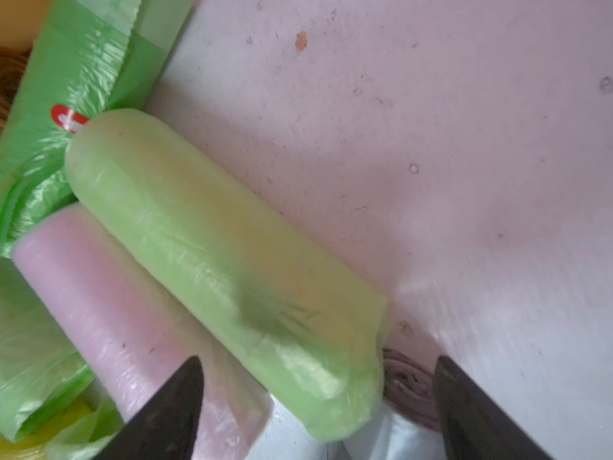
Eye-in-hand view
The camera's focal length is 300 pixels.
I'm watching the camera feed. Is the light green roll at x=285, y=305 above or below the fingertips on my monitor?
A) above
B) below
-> A)
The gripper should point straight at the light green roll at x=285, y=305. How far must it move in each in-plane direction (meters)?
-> left by 0.012 meters, up by 0.007 meters
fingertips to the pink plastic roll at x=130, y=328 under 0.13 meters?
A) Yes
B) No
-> A)
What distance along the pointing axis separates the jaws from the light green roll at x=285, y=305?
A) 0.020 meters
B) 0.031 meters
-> A)
